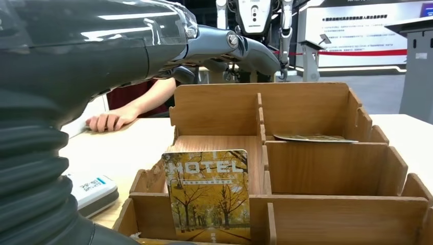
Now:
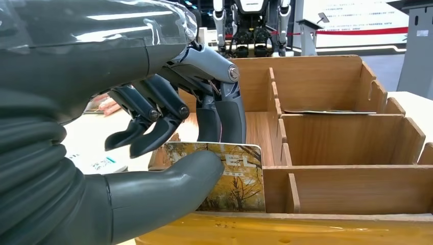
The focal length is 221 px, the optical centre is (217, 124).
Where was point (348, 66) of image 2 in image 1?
[335, 93]
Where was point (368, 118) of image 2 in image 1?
[351, 146]
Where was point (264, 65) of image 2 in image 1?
[253, 90]
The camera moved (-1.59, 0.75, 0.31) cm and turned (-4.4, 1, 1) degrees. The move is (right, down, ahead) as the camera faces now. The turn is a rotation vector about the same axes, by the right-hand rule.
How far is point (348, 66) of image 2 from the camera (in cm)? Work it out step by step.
In image 1: (335, 93)
Lens distortion: small
Without the rotation = (335, 93) rotated by (4.4, -1, -1) degrees = (331, 74)
Shift in x = 331 - 348 = -17 px
Pixels from centre = 331 - 217 = 114 px
Depth = (focal length · move right - pixels from centre · move ahead) / shift = (221 · (-1.59) - 114 · 0.31) / (-17) = (-351.39 - 35.34) / (-17) = -386.73 / (-17) = 22.7 cm
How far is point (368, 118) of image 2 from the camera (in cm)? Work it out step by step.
In image 1: (351, 146)
Lens distortion: small
Without the rotation = (351, 146) rotated by (4.4, -1, -1) degrees = (345, 127)
Shift in x = 345 - 368 = -23 px
Pixels from centre = 345 - 217 = 128 px
Depth = (focal length · move right - pixels from centre · move ahead) / shift = (221 · (-1.59) - 128 · 0.31) / (-23) = (-351.39 - 39.68) / (-23) = -391.07 / (-23) = 17.0 cm
